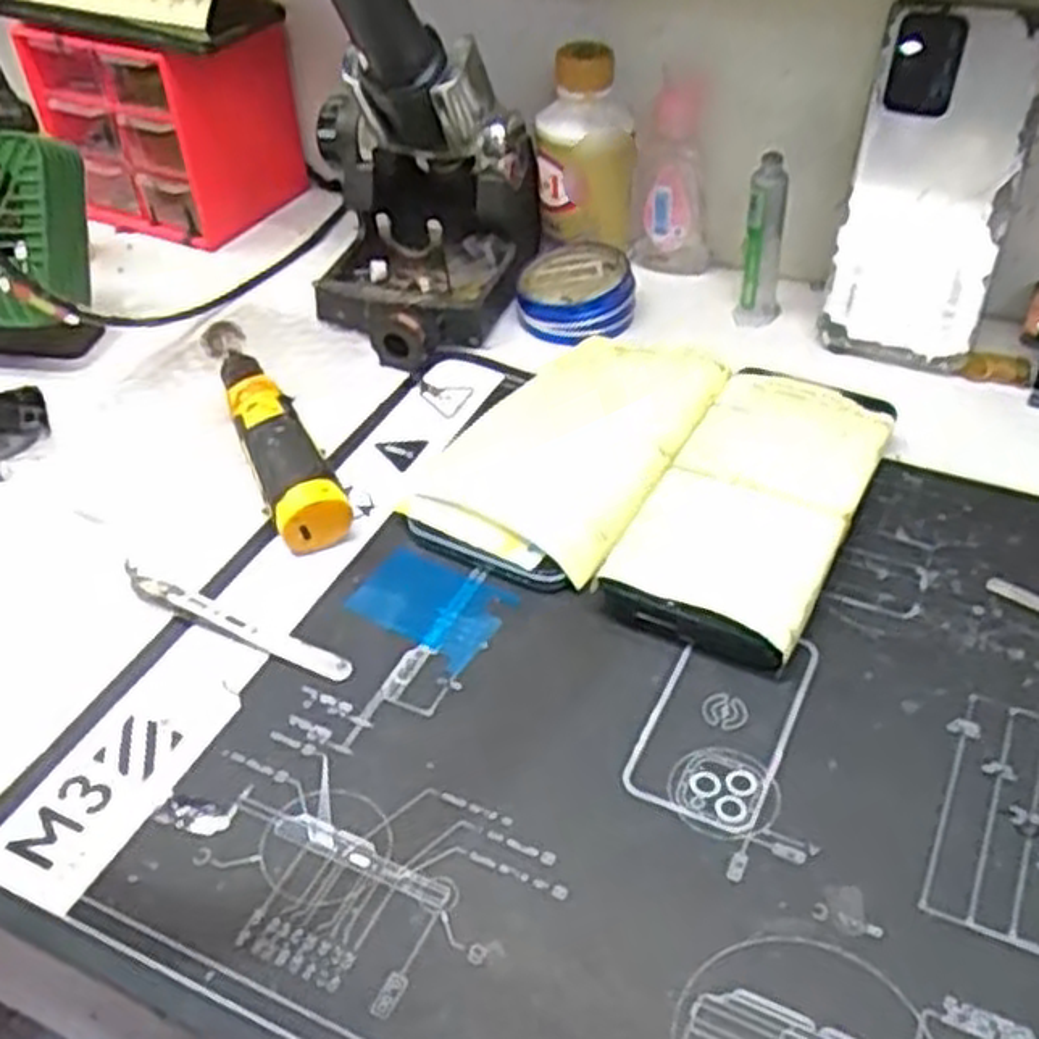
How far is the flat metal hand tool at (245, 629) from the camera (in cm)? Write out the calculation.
Opposite edges: (126, 574), (351, 676)
True span across the line of sight ≈ 9.7 cm
Span in pixels = √((351 - 126)² + (676 - 574)²) = 247 px
Focal length ≈ 1080 px
Depth = focal length · true span / span in pixels = 1080 · 9.7 / 247 = 42.4 cm
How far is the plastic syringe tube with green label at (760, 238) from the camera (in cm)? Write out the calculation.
Opposite edges: (770, 149), (756, 326)
True span across the line of sight ≈ 9.2 cm
Span in pixels = √((770 - 756)² + (326 - 149)²) = 178 px
Depth = focal length · true span / span in pixels = 1080 · 9.2 / 178 = 55.8 cm
